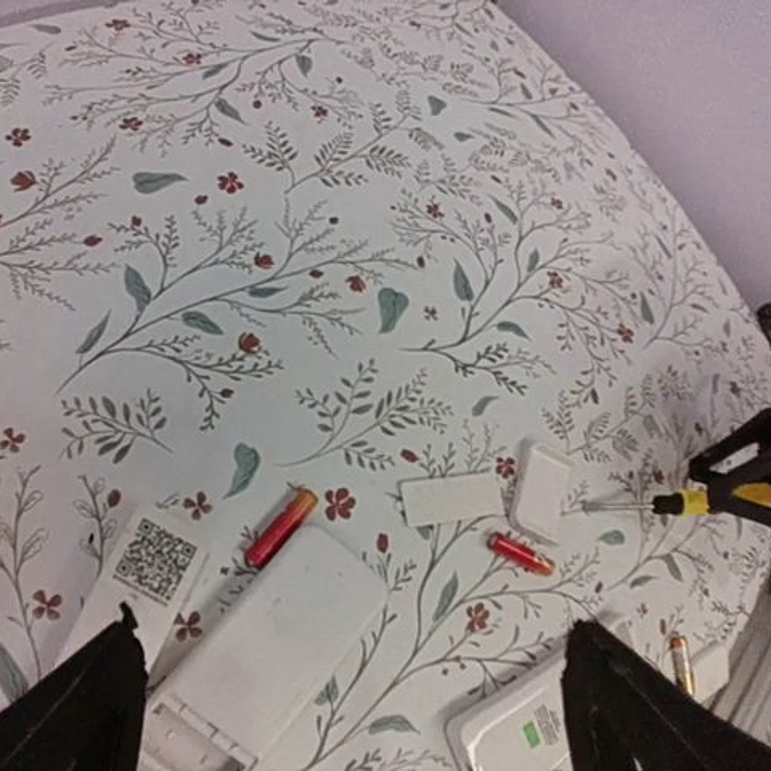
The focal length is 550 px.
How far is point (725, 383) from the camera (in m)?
0.435
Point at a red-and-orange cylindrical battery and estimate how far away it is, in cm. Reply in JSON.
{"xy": [283, 526], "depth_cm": 23.9}
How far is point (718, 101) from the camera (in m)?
0.493
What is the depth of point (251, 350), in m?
0.278
